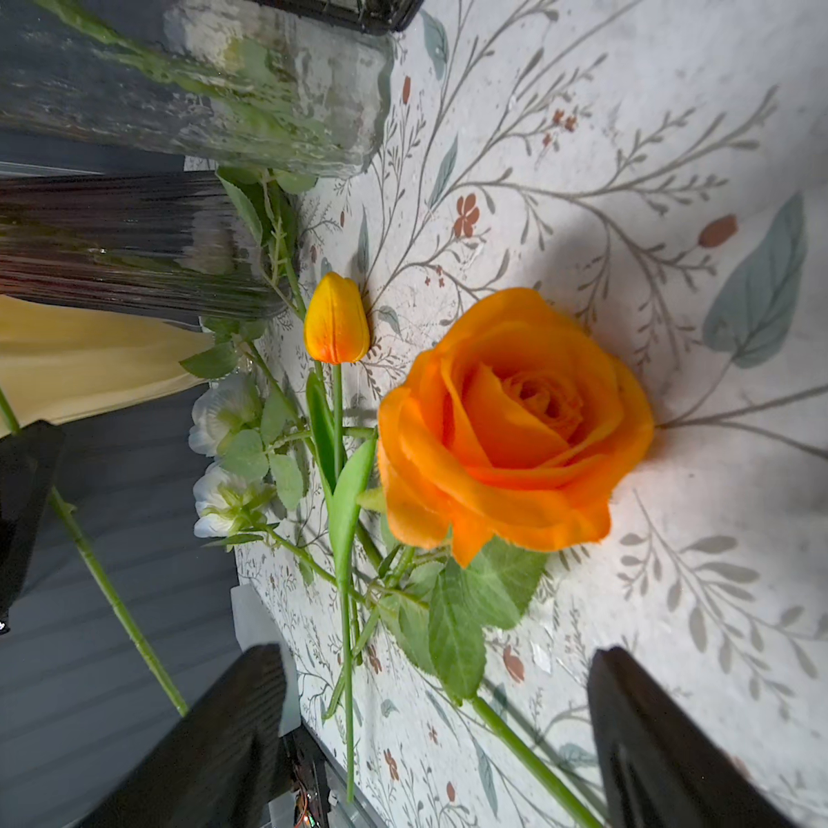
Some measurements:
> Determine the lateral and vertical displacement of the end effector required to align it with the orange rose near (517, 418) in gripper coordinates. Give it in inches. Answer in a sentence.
The sideways and vertical offset from the gripper's axis to the orange rose near (517, 418) is 0.7 in right and 1.4 in up.
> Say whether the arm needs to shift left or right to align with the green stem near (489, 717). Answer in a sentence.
Horizontally, the green stem near (489, 717) is offset from the gripper to the right.
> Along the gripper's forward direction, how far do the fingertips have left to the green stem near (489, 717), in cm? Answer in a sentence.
The green stem near (489, 717) lies ahead of the gripper tips, along the gripper axis, by 5.7 cm.
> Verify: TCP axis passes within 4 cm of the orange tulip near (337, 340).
No
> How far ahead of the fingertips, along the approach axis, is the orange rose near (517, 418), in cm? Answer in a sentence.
The fingertips would draw level with the orange rose near (517, 418) after a forward move of 3.7 cm.
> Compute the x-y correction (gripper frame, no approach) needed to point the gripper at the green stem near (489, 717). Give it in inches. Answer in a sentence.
Aligning the claw with the green stem near (489, 717) in the end effector's frame takes 0.8 in right and 4.3 in down.
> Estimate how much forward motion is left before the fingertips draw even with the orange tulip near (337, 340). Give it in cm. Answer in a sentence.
Along the tool axis, the orange tulip near (337, 340) sits beyond the tool tip by 16.9 cm.
